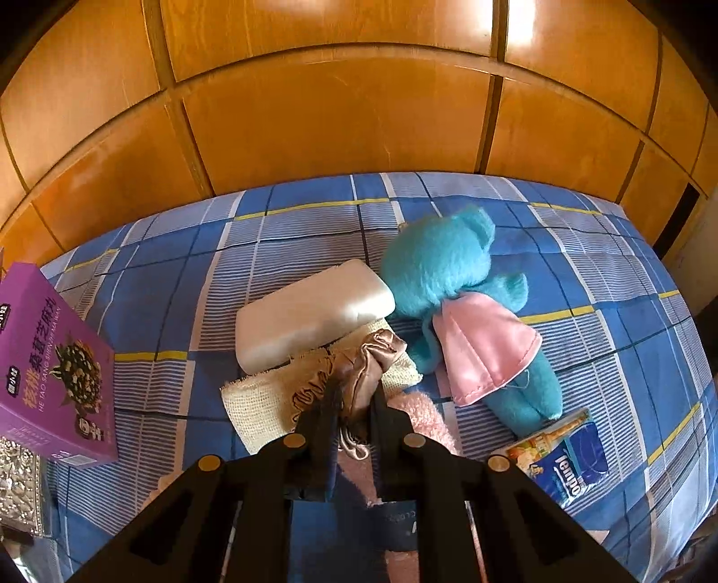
Which of these two is further from the camera: point (327, 83), point (475, 504)?
point (327, 83)
Say whether point (510, 125) is located less than 60 cm from the camera that shot this. (Y/N)
Y.
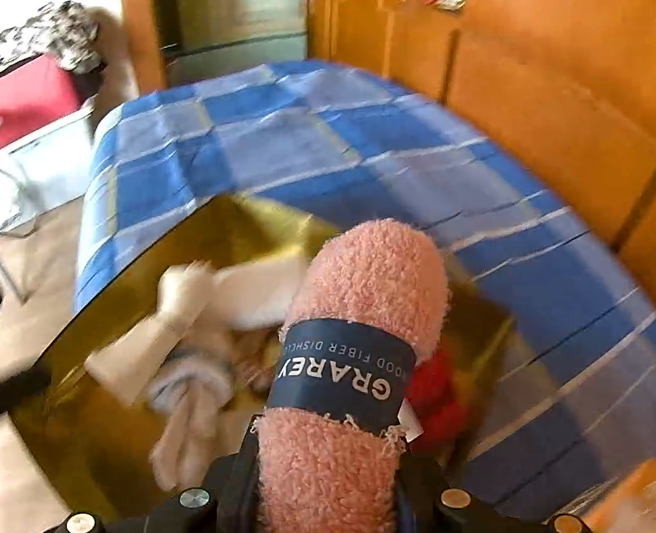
Which of these two is further from the camera: point (275, 160), point (116, 493)?
point (275, 160)
Say whether point (129, 460) is located less than 30 cm from the camera that shot this. (Y/N)
Y.
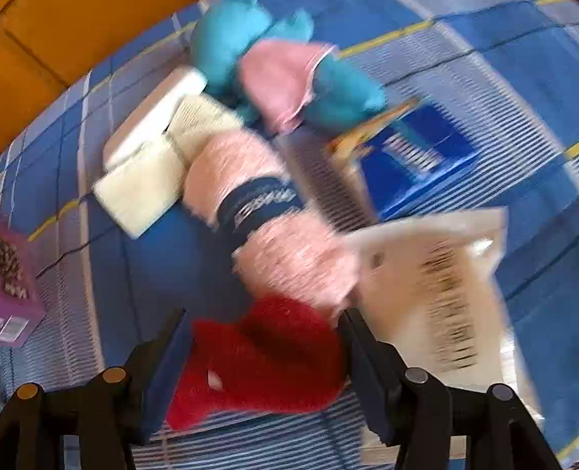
Which of these two is further from the camera: point (107, 72), point (73, 443)?
point (107, 72)
Say whether point (302, 19) is located less than 10 cm from the camera that shot this. (Y/N)
N.
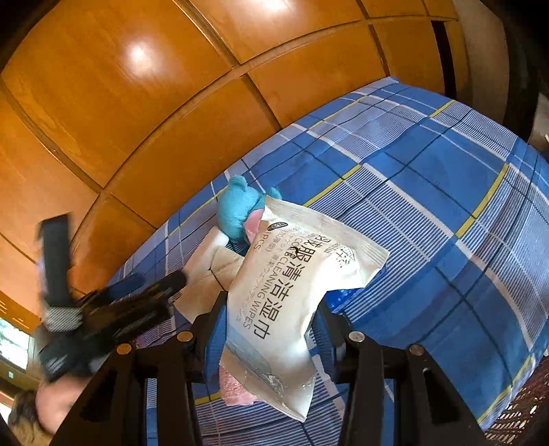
Which of these two is further from the camera: point (139, 255), point (214, 223)?
point (139, 255)
Say whether point (96, 162) is located less than 10 cm from the camera that shot this. (Y/N)
N.
